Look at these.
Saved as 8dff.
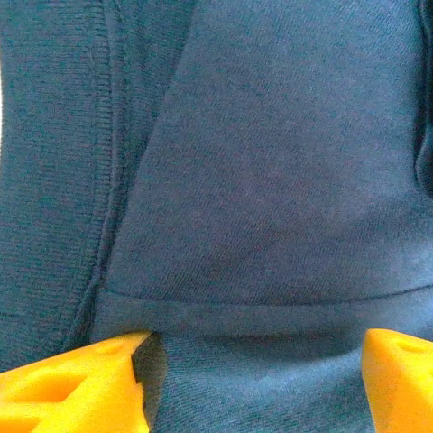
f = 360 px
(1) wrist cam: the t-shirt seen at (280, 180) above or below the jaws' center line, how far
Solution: up: 0.043 m
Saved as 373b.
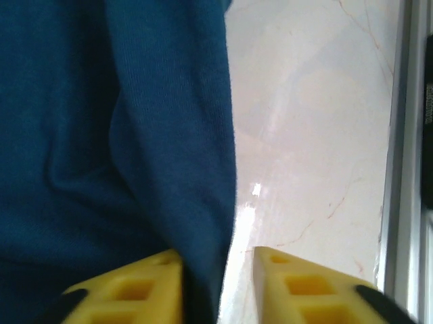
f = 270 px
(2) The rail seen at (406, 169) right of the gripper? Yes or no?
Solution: yes
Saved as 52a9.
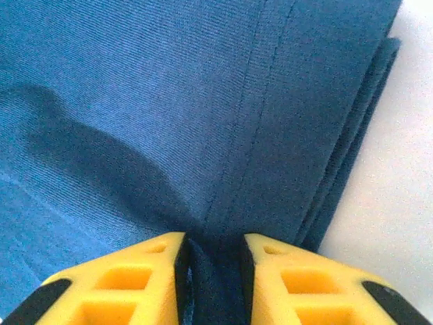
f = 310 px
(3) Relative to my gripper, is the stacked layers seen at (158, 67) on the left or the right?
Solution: left
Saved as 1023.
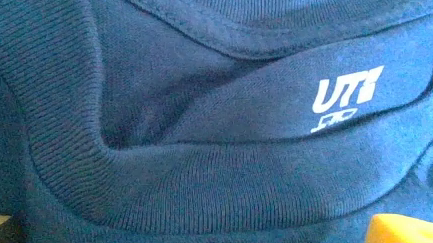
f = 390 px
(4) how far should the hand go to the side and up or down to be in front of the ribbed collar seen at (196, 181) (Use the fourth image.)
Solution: right: 0.001 m and up: 0.010 m
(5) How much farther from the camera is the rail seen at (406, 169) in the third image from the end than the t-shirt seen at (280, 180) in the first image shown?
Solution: 0.128 m
